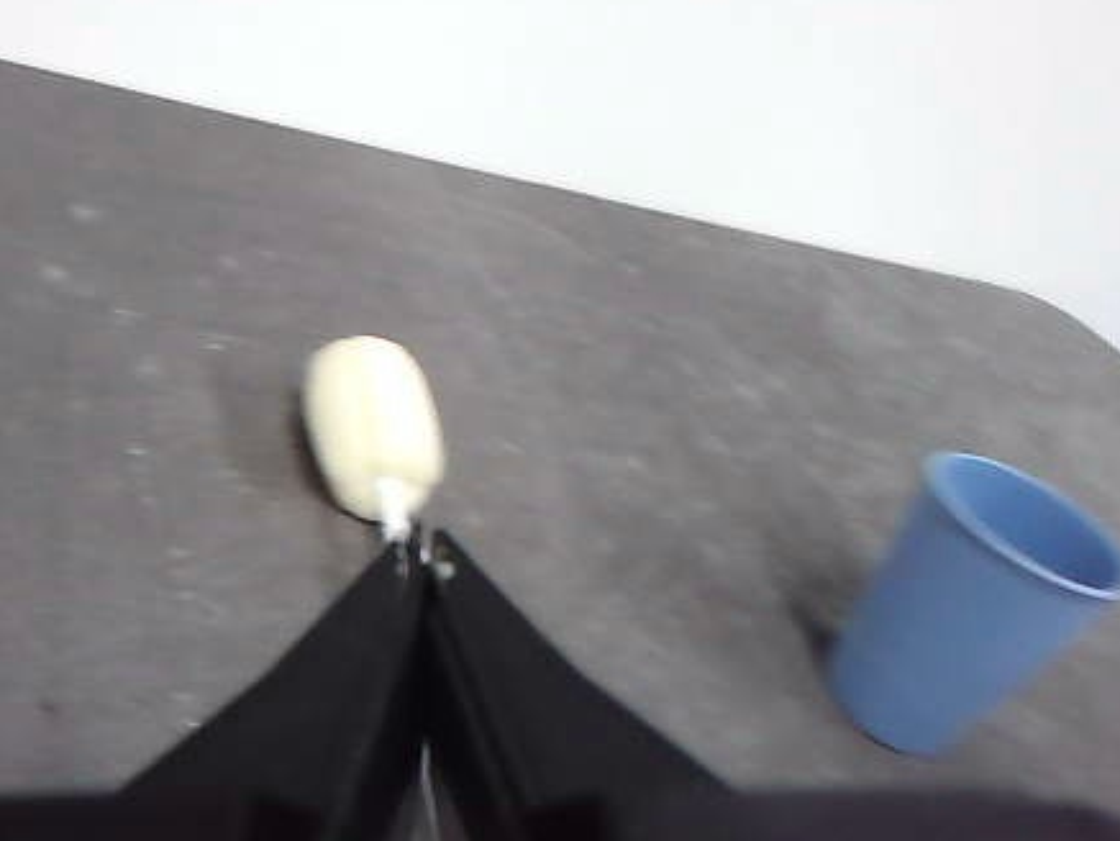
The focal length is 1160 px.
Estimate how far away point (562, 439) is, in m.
0.607
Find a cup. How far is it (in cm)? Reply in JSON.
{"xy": [980, 598], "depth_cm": 44.5}
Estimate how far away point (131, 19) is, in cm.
74.5
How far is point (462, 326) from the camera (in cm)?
67.4
